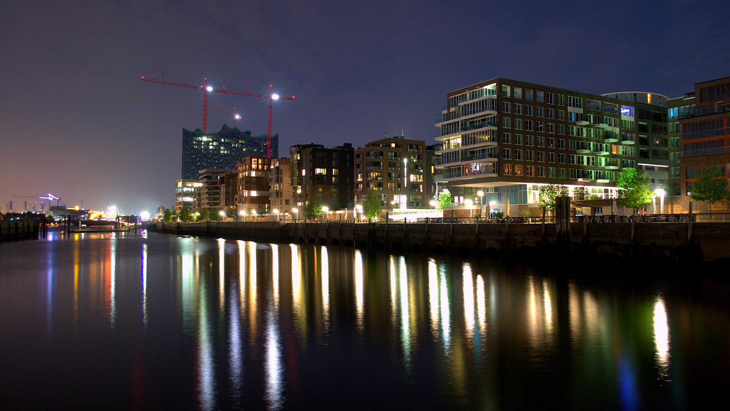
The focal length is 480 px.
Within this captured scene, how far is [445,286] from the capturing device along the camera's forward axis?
37562 mm

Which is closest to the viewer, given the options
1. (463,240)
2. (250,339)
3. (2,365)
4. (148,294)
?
(2,365)

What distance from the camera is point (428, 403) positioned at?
1405cm

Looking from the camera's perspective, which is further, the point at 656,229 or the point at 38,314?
the point at 656,229

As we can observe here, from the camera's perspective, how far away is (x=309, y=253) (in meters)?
75.4

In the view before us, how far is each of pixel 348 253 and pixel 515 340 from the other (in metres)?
52.4

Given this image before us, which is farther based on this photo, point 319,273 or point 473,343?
point 319,273

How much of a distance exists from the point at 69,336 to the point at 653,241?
42.7 meters

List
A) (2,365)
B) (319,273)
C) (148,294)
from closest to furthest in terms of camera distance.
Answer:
(2,365), (148,294), (319,273)

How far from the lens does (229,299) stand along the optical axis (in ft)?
107

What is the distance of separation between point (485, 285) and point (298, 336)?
1993cm

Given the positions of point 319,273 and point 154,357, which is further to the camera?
point 319,273

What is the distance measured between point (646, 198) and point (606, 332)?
66.9 metres

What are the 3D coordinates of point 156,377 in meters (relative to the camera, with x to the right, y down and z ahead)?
(-7.10, 5.85, 16.39)

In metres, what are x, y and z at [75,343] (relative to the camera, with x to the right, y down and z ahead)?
(-12.59, 6.00, 20.97)

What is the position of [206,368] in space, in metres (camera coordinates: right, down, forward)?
(-5.68, 5.84, 17.31)

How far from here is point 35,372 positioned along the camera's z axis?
16.9 metres

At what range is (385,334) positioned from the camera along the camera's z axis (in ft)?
72.5

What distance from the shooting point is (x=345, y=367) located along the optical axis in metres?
17.4

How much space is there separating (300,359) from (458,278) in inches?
1020

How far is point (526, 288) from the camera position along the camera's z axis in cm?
3609

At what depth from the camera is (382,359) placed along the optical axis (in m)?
18.2

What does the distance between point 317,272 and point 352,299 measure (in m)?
16.8
